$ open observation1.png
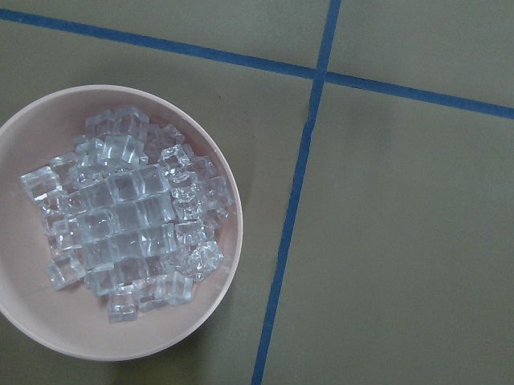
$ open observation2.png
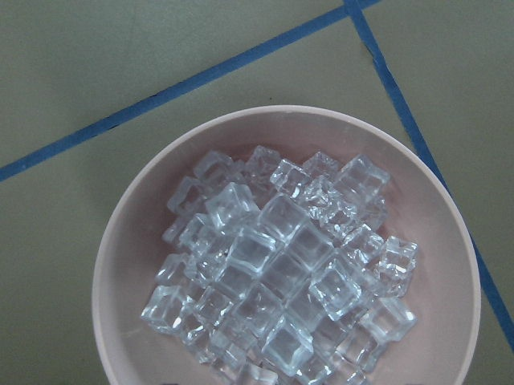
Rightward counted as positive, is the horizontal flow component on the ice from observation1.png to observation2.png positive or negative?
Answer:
positive
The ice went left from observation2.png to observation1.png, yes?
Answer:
yes
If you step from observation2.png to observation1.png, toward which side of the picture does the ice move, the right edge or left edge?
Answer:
left edge
